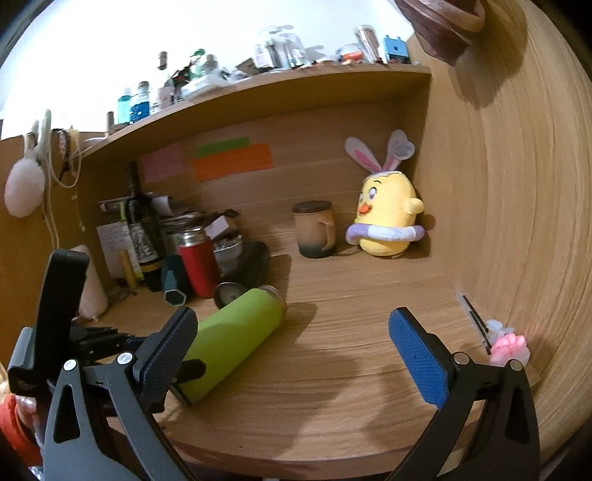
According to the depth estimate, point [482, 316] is 8.7 inches from the camera.
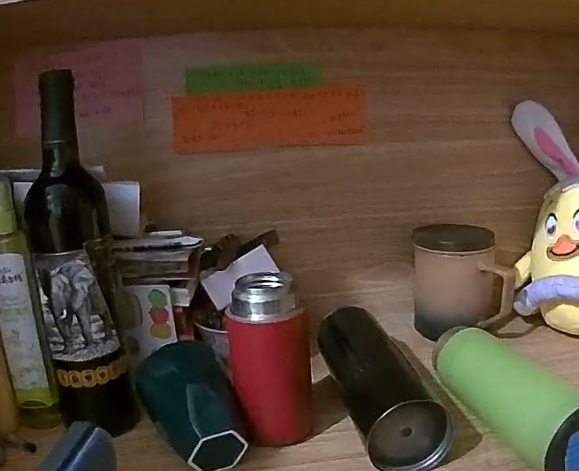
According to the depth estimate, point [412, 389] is 14.2 inches from the camera.
